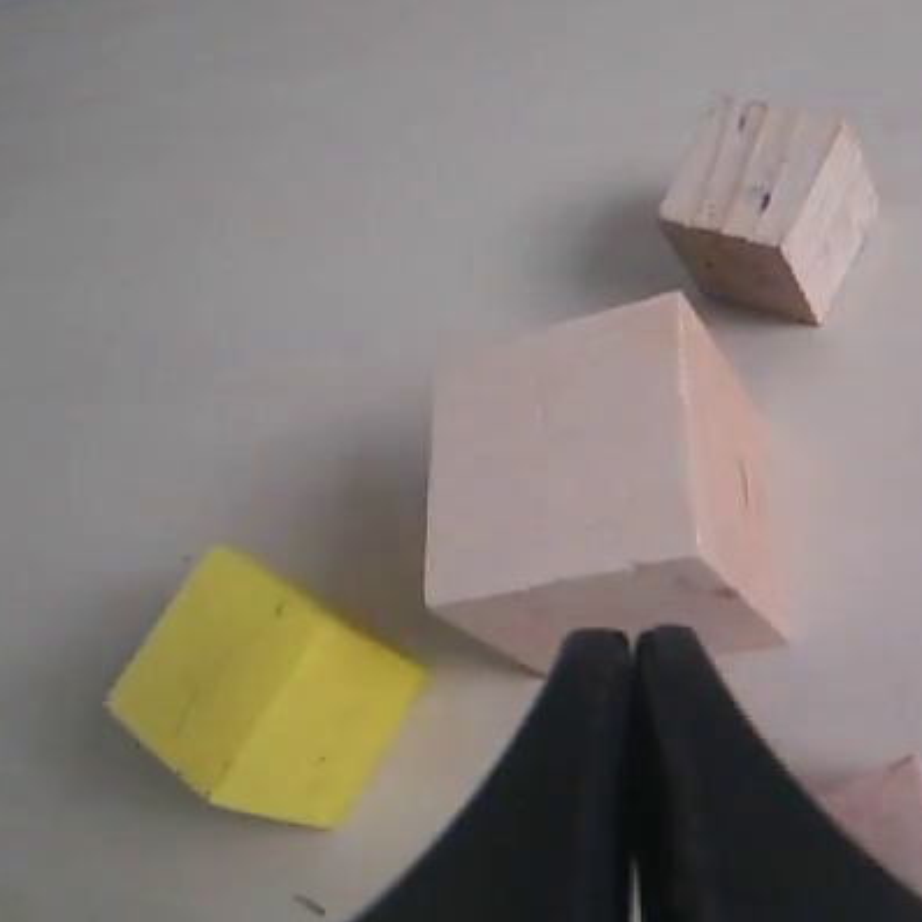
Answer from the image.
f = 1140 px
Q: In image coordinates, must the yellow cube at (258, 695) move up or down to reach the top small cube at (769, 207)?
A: up
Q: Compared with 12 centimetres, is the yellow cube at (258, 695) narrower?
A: yes
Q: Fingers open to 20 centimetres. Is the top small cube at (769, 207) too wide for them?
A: no
